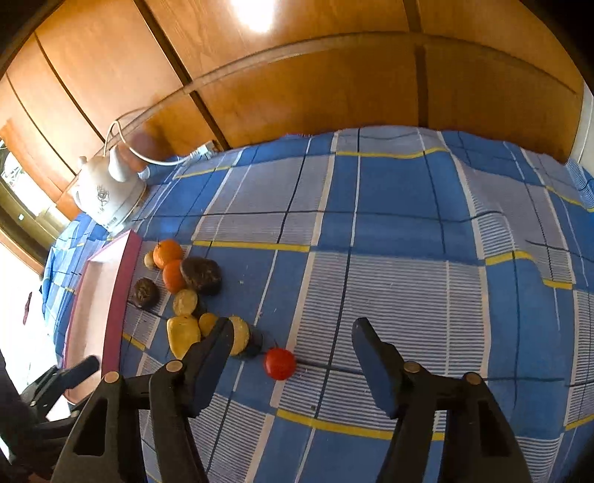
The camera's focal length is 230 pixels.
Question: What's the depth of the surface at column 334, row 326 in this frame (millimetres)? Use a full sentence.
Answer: The surface at column 334, row 326 is at a depth of 182 millimetres.

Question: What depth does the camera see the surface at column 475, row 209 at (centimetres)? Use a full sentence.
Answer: The surface at column 475, row 209 is at a depth of 17.6 centimetres.

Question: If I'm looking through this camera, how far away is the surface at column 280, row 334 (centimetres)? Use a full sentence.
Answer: From where the picture was taken, the surface at column 280, row 334 is about 19.4 centimetres away.

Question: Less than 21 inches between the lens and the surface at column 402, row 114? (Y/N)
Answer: Y

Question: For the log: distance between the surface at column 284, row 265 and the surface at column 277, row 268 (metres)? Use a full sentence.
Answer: From the surface at column 284, row 265 to the surface at column 277, row 268 it is 0.007 metres.

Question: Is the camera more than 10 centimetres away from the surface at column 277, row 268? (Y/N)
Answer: Y

